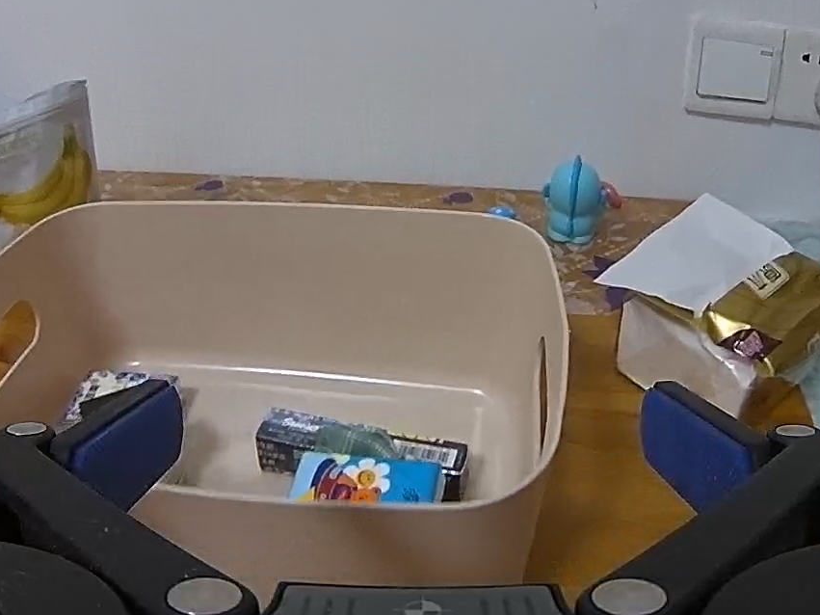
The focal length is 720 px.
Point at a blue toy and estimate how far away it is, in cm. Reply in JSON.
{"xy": [573, 199], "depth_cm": 56.2}
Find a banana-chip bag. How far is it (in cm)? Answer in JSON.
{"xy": [29, 170], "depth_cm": 49.9}
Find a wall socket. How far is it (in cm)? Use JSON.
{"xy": [808, 90], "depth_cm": 58.5}
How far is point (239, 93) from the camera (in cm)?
67.7
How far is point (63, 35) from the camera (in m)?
0.675
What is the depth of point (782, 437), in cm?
9.0
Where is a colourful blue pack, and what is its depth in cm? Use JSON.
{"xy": [366, 478], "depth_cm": 29.8}
